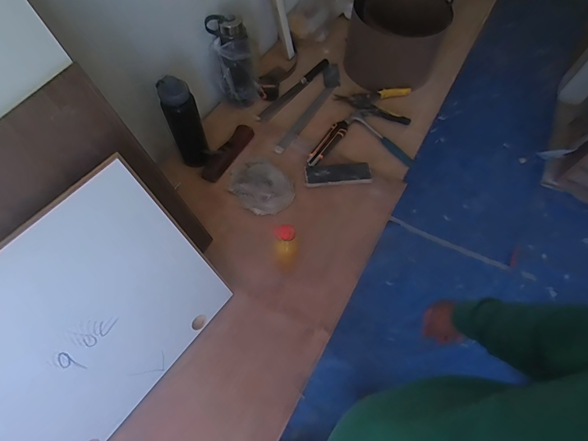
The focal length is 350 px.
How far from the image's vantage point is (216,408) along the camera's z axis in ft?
2.298

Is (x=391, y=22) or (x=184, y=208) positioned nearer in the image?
(x=184, y=208)

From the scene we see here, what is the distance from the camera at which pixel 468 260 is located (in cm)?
151.6

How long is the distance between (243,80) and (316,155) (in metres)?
0.304

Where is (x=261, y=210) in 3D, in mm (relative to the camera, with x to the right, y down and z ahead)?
(-83, -25, 898)

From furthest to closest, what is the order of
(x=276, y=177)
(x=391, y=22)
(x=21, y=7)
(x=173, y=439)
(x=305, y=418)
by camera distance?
(x=305, y=418), (x=391, y=22), (x=276, y=177), (x=173, y=439), (x=21, y=7)

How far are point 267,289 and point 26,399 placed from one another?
0.465 metres

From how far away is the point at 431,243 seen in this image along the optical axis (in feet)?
5.086

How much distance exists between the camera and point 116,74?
0.825 metres

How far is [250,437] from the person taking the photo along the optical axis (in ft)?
2.216

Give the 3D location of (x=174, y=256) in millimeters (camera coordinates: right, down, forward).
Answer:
(-239, 71, 699)

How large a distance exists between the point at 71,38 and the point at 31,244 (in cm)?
45.0

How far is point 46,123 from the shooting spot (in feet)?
1.595

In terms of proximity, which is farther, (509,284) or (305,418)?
(509,284)

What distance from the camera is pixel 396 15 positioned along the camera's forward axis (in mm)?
1035

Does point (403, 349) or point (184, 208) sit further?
point (403, 349)

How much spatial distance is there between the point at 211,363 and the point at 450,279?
3.682 feet

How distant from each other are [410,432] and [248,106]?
3.197ft

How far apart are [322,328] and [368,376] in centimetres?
68.2

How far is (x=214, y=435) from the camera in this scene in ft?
2.238

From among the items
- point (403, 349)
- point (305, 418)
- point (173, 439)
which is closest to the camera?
point (173, 439)

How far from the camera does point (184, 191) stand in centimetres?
93.1

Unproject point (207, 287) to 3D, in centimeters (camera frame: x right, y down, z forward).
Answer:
(-18.3, 14.2, 73.8)
